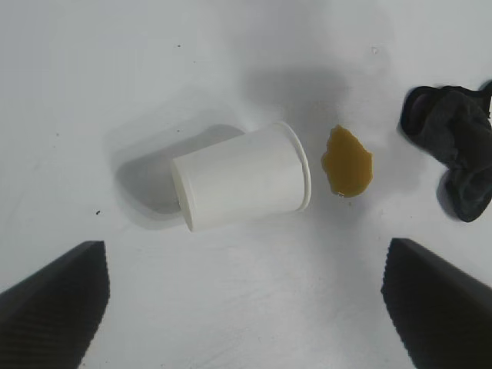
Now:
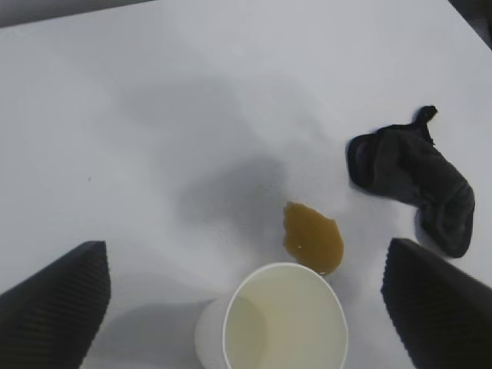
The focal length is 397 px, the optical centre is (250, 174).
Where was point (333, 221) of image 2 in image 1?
[370, 154]
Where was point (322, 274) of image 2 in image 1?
[340, 194]
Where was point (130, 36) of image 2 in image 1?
out of view
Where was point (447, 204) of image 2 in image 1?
[476, 174]
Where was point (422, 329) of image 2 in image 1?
on the gripper
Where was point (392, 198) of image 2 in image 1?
[429, 153]
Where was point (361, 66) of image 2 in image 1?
[454, 18]
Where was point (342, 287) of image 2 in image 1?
[356, 211]
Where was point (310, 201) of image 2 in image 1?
[357, 131]
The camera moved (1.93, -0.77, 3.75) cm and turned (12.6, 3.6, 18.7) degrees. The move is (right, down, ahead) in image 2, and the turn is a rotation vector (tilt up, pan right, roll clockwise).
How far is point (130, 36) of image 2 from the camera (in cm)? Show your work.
Match in image 1: out of view, so can't triangulate
Depth ≈ 32.3 cm
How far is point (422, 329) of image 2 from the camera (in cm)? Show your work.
Match in image 1: it moves with the camera, so can't triangulate
Depth ≈ 10.2 cm
